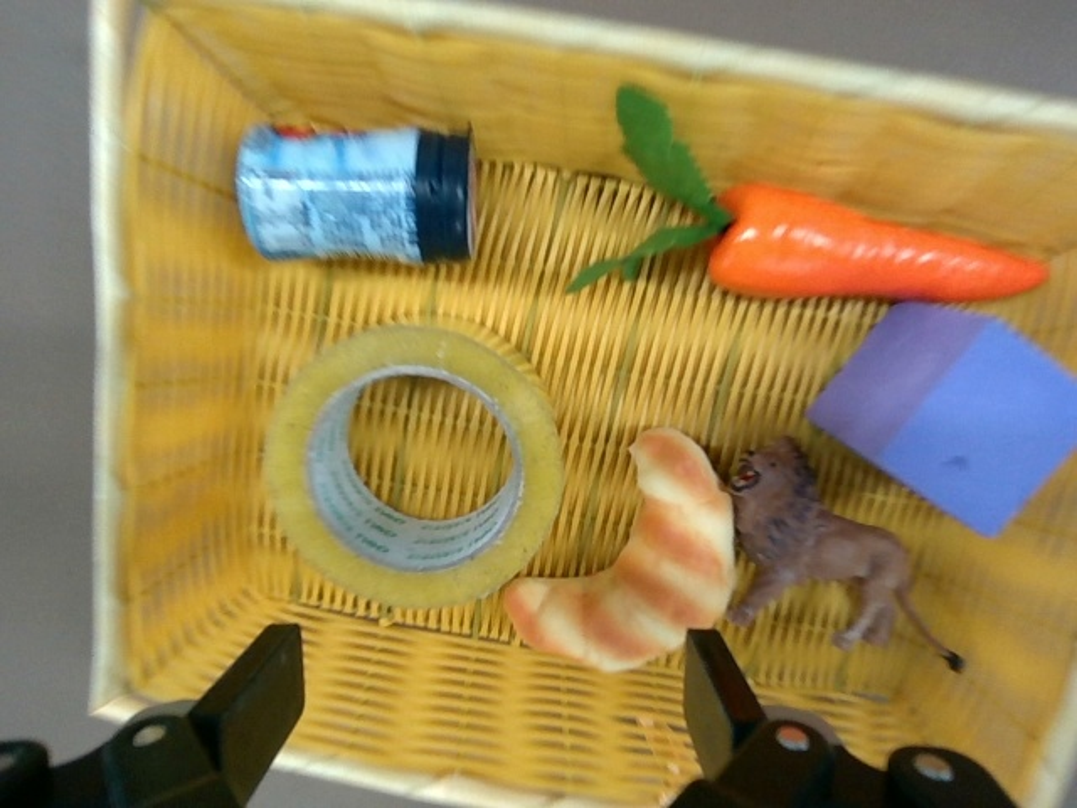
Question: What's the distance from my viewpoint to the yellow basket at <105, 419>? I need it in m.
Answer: ~0.231 m

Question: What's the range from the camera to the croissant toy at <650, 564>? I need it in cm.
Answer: ~27.3 cm

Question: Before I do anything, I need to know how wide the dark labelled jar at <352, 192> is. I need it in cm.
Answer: ~4.2 cm

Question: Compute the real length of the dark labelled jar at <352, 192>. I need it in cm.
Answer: ~8.1 cm

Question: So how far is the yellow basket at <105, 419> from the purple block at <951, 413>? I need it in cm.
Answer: ~29.8 cm

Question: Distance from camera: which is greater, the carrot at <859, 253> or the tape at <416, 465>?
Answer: the tape

